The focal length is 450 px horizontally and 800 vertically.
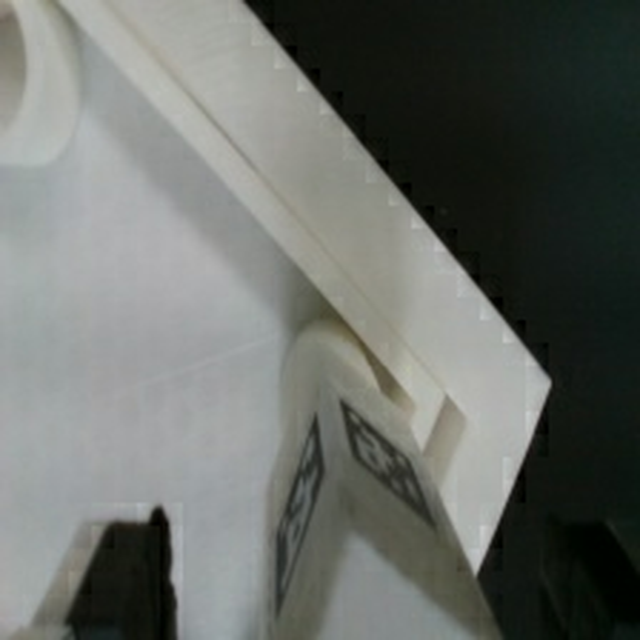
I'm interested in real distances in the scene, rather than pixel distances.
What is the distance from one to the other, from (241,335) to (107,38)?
65mm

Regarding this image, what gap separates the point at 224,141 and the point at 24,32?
5.6cm

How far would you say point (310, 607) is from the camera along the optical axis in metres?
0.070

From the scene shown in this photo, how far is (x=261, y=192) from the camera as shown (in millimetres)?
128

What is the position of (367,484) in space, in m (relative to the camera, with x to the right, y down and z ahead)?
(0.007, 0.017, 0.080)

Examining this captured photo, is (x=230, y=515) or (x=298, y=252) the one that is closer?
(x=298, y=252)

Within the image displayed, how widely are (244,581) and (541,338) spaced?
0.121 meters

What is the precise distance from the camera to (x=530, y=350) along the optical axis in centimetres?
16.9

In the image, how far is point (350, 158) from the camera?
129 millimetres

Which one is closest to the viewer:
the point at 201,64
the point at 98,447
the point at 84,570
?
the point at 84,570

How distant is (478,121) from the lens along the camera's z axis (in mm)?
159

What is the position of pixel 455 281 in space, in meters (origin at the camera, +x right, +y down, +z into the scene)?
(0.039, -0.006, 0.135)

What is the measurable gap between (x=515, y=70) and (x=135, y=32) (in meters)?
0.123

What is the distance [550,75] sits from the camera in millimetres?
160

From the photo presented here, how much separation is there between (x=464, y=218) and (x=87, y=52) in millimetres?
131

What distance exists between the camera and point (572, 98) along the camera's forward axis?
161 mm

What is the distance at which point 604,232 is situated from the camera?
0.547 feet

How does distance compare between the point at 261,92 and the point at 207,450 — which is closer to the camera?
the point at 261,92

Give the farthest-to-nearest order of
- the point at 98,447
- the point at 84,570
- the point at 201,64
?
the point at 98,447 → the point at 201,64 → the point at 84,570

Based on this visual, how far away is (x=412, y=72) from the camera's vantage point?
0.511ft

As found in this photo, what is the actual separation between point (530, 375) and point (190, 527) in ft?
0.389

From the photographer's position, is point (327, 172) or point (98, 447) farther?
point (98, 447)

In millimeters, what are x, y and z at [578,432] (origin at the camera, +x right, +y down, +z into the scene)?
(97, 25, 174)
